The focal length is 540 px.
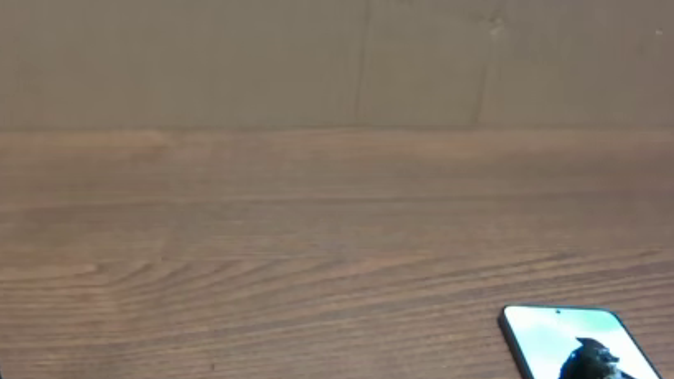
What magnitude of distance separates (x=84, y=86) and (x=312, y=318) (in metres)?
0.387

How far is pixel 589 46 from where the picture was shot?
0.651 m

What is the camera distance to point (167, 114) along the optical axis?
0.589m

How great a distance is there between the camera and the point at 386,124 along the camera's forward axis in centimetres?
64.6

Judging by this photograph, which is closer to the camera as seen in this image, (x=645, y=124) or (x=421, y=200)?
(x=421, y=200)

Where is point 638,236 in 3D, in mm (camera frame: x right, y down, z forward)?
(249, 40, 478)

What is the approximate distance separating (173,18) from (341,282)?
342 mm

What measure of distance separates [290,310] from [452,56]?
39.1 cm

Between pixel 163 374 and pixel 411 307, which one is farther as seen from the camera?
pixel 411 307

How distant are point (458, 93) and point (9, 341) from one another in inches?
20.71

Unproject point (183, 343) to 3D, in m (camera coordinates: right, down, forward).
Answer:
(-0.093, 0.094, 0.315)

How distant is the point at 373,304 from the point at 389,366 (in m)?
0.055

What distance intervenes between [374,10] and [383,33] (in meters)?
0.027

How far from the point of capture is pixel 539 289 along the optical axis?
0.400 metres

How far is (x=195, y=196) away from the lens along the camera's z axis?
46.8 centimetres

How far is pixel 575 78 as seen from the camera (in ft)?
2.185

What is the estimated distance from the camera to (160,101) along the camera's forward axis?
0.581 metres

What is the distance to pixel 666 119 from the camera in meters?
0.712

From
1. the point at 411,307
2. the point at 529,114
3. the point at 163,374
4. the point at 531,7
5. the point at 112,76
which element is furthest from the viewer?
the point at 529,114

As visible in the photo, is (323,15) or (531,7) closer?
(323,15)

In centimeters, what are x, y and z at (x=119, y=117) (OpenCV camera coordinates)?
(-24.6, -8.1, 58.0)

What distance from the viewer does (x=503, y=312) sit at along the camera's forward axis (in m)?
0.363

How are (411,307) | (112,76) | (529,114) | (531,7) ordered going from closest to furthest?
(411,307) < (112,76) < (531,7) < (529,114)
